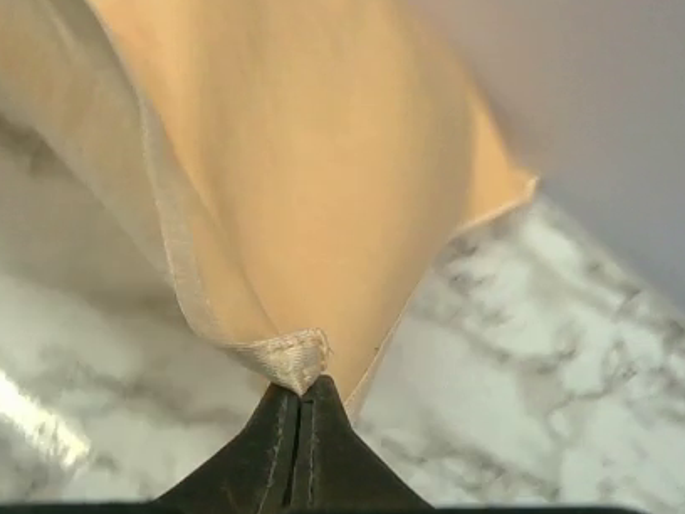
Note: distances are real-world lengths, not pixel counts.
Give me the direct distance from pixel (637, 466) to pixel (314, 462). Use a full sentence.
In the real scene, pixel (637, 466) and pixel (314, 462) are separated by 433 mm, point to point.

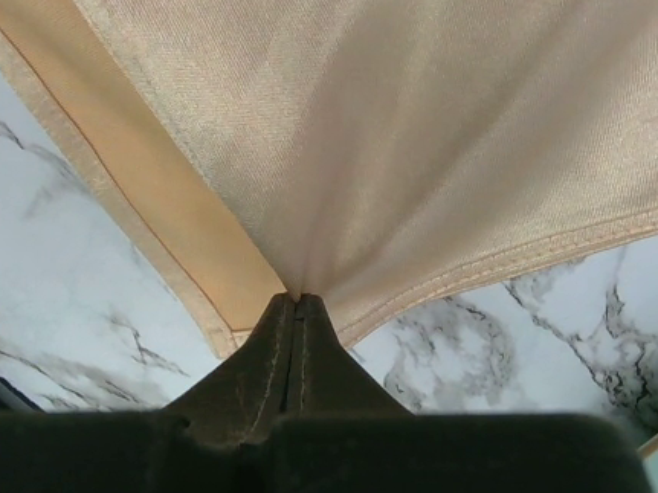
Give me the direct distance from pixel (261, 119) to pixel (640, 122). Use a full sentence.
In the real scene, pixel (261, 119) and pixel (640, 122) are separated by 89 mm, point to point.

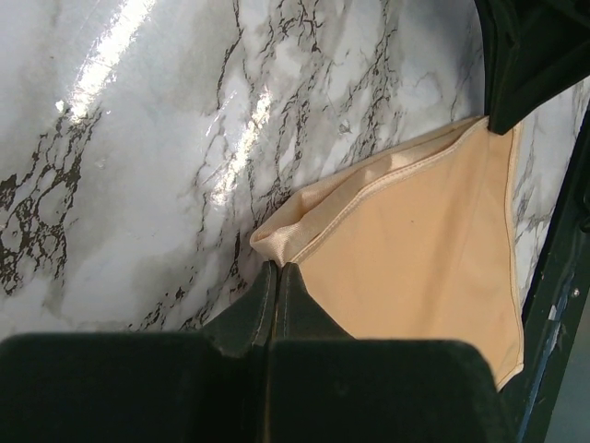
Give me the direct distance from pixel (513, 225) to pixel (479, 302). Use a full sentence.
In the real scene, pixel (513, 225) and pixel (479, 302) are separated by 68 mm, point to point.

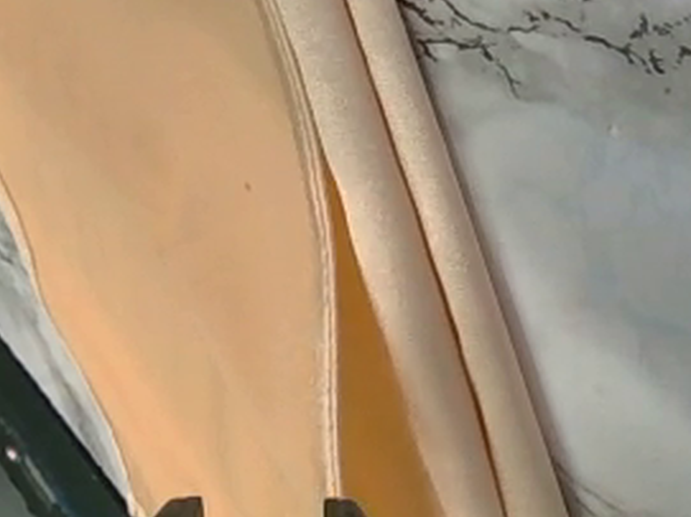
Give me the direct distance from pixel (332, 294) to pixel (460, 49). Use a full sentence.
In the real scene, pixel (332, 294) and pixel (460, 49) are separated by 53 mm, point to point.

